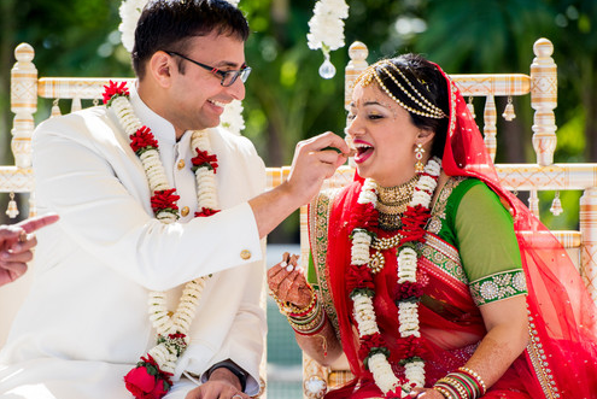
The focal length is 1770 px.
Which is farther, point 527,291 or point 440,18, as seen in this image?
point 440,18

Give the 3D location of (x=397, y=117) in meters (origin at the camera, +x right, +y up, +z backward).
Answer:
(0.33, 0.27, -5.87)

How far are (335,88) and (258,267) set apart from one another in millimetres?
23434

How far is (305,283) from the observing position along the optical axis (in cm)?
600

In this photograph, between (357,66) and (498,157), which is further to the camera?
(498,157)

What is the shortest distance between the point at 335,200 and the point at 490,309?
106cm

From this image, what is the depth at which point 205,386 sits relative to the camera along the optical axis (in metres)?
5.35

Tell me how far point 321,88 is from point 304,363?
22.2 metres

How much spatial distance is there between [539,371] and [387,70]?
1.12 meters

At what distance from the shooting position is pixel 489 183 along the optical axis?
5.83 metres

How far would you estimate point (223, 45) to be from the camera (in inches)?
230

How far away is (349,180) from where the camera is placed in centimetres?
707

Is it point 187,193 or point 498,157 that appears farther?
point 498,157

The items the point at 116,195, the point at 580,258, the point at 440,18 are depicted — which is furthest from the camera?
the point at 440,18

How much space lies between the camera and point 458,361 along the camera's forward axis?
5726 millimetres

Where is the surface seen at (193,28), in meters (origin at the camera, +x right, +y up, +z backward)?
(-0.34, 0.56, -5.80)

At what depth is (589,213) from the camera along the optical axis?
272 inches

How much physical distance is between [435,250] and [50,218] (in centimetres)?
198

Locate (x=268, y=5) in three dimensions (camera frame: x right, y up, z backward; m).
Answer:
(-0.52, 3.32, -30.30)

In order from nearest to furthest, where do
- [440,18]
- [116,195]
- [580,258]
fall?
1. [116,195]
2. [580,258]
3. [440,18]

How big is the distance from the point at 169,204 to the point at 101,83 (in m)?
1.63

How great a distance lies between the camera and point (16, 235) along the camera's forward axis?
4.07 metres

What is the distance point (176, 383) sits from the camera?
18.3 ft
